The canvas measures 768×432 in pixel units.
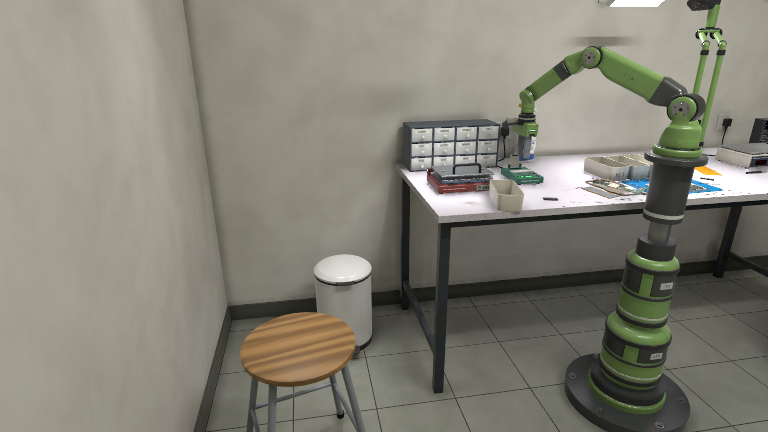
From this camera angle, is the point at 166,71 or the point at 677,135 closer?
the point at 677,135

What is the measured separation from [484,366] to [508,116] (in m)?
1.130

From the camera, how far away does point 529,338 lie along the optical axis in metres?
2.101

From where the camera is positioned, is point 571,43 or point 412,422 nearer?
point 412,422

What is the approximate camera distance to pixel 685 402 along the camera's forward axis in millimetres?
1656

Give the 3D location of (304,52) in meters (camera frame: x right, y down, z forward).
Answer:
(-0.329, -0.676, 1.900)

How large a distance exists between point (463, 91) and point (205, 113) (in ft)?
3.681

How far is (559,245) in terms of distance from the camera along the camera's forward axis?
2.446 metres

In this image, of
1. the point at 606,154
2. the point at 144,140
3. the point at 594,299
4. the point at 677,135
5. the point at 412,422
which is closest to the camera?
the point at 144,140

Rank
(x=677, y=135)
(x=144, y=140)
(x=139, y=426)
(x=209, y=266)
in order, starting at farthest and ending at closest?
1. (x=209, y=266)
2. (x=677, y=135)
3. (x=144, y=140)
4. (x=139, y=426)

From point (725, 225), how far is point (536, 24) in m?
1.645

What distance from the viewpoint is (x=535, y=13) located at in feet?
6.584

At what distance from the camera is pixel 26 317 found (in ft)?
2.240

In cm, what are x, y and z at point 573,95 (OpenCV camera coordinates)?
(89.5, -56.9, 216.8)

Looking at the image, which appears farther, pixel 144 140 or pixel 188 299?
pixel 188 299

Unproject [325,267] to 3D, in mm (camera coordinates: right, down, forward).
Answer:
(-248, 219, 1949)

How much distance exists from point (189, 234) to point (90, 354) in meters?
0.799

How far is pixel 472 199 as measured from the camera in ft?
5.321

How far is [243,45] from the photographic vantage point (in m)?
1.851

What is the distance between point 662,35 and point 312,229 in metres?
1.871

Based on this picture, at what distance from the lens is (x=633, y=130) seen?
7.500 ft

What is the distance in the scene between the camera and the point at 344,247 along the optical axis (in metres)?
2.234

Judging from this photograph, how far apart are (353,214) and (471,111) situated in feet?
2.384
